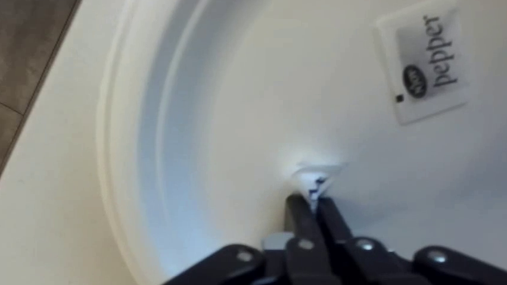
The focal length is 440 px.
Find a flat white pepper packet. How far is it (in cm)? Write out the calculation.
Position in the image: (432, 60)
Opposite edges: (413, 4), (438, 113)
Size in pixels = √((438 - 413)² + (113 - 4)²) = 112 px
Real size ≈ 3.9 cm
Depth = focal length · real size / size in pixels = 440 · 3.9 / 112 = 15.3 cm
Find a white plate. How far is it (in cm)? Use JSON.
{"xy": [244, 104], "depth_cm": 15.5}
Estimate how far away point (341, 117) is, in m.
0.16
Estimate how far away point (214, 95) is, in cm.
15.4
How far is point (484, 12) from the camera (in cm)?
14.5
